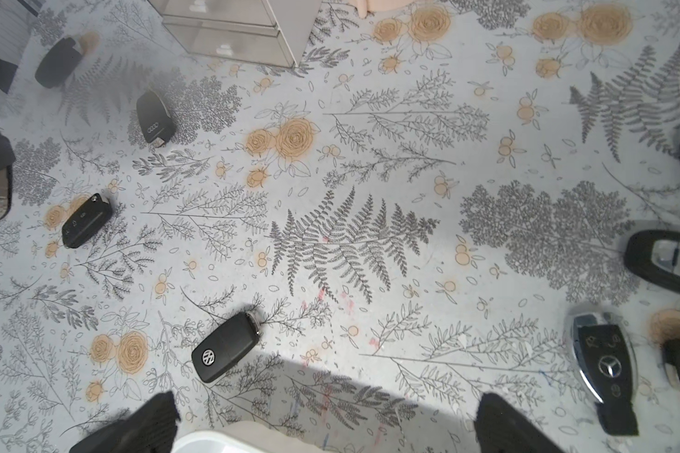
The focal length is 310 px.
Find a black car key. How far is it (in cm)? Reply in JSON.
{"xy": [232, 338], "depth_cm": 28.0}
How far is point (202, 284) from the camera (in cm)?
31.8
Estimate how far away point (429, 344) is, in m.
0.25
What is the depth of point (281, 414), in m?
0.27
